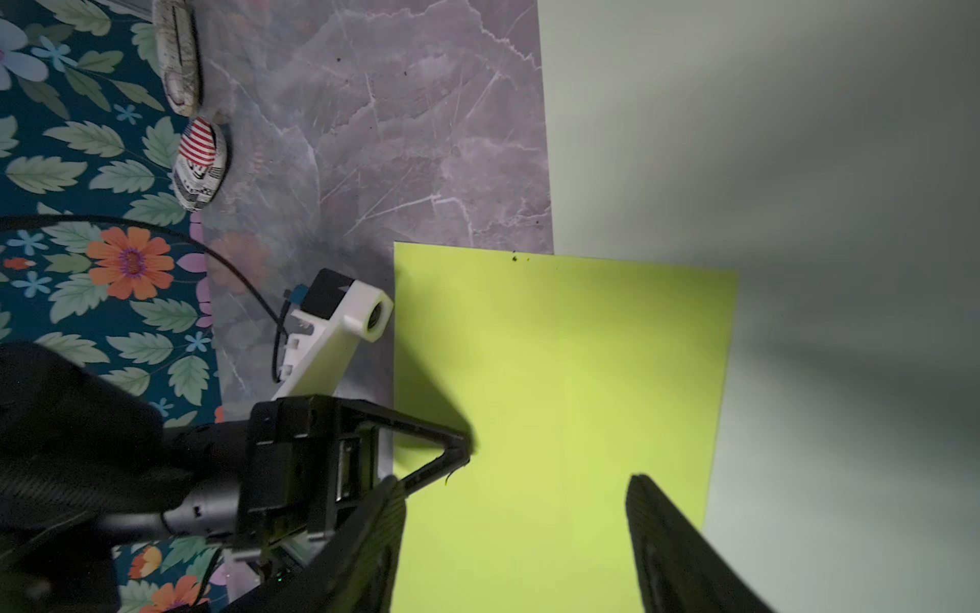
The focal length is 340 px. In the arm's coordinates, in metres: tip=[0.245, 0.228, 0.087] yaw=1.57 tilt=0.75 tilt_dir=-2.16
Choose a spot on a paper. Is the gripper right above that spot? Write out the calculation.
Paper: at (566, 356)
Where the gripper would land: (614, 407)
Error right in the image: about -0.025 m
Error up in the image: about 0.019 m
Image right, in the arm's axes = (cos(yaw), sin(yaw)) = (cos(1.57), sin(1.57)) = (0.001, 1.000)
Image up, in the arm's axes = (-sin(yaw), cos(yaw)) = (-1.000, 0.001)
Move = error right * image right + error up * image up = -0.025 * (0.001, 1.000) + 0.019 * (-1.000, 0.001) = (-0.019, -0.025) m
New position = tip + move = (0.245, 0.228) + (-0.019, -0.025) = (0.226, 0.203) m
Length of the move = sqrt((-0.019)^2 + (-0.025)^2) = 0.031 m
Lined up (within 0.02 m)? 0.031 >= 0.02, so no
